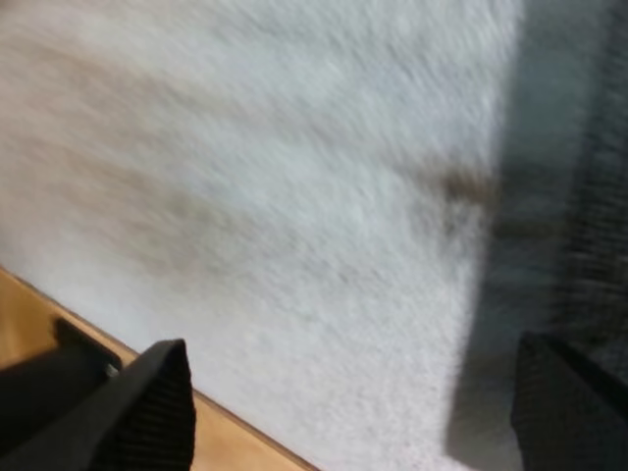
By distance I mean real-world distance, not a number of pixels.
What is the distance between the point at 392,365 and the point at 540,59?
0.117 m

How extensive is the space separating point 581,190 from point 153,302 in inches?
9.13

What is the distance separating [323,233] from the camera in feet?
0.735

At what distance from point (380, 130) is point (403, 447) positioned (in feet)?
0.392

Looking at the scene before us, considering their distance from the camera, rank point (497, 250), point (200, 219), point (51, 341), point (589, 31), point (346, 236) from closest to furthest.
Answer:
point (589, 31), point (497, 250), point (346, 236), point (200, 219), point (51, 341)

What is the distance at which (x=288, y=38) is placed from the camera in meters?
0.207

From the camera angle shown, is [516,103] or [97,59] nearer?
[516,103]

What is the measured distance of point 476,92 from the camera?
0.551 ft

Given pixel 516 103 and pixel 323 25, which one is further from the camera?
pixel 323 25

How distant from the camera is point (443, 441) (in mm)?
214

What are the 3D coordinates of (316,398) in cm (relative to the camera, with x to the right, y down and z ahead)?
(-0.2, 6.5, 25.3)

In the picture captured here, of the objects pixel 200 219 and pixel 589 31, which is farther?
pixel 200 219

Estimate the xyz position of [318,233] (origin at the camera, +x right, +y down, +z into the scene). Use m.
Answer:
(-0.001, -0.004, 0.226)

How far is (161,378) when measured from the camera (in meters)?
0.097

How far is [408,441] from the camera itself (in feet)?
0.738

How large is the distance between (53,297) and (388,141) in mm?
301

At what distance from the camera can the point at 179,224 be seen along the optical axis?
0.934ft

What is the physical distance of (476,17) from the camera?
0.529 feet

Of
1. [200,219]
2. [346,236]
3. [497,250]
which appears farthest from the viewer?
[200,219]

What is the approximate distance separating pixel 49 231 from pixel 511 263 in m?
0.307

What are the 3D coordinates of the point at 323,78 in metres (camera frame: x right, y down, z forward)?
(0.001, -0.056, 0.203)

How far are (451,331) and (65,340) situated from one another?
0.306 meters

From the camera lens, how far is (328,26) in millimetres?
194
